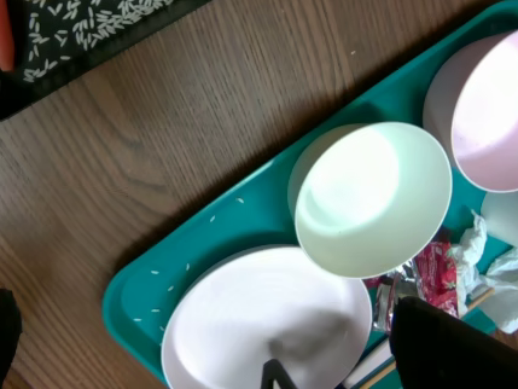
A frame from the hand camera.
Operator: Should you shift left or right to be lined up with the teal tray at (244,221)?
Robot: Relative to the end effector, the teal tray at (244,221) falls on the right.
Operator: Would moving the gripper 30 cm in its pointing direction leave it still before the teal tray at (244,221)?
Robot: nope
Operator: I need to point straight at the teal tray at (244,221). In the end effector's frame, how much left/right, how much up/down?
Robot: The in-plane displacement from the gripper axis to the teal tray at (244,221) amounts to 3.0 cm right and 9.9 cm down.
